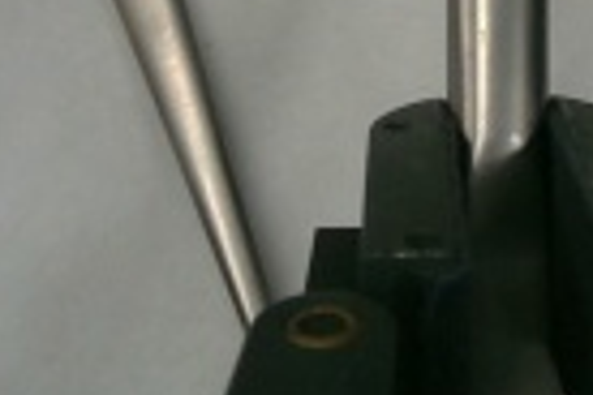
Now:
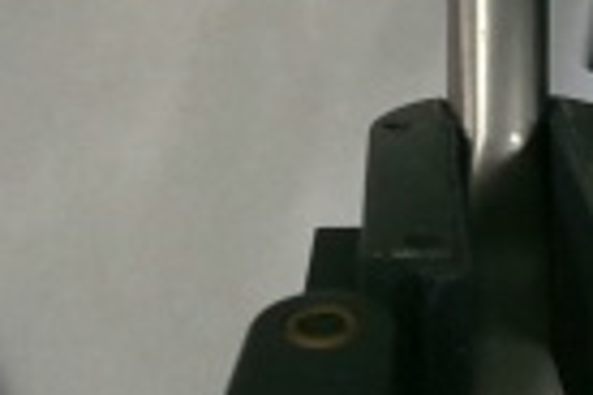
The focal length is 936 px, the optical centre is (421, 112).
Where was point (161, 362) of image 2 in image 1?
hidden
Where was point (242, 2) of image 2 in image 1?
out of view
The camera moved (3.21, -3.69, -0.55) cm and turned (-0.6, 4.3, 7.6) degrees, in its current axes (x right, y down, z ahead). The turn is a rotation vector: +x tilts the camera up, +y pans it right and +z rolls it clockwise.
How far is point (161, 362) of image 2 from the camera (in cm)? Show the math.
Same point in image 1: hidden, so can't triangulate
Estimated depth ≈ 16.0 cm
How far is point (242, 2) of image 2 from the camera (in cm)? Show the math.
Same point in image 1: out of view, so can't triangulate
Estimated depth ≈ 17.0 cm
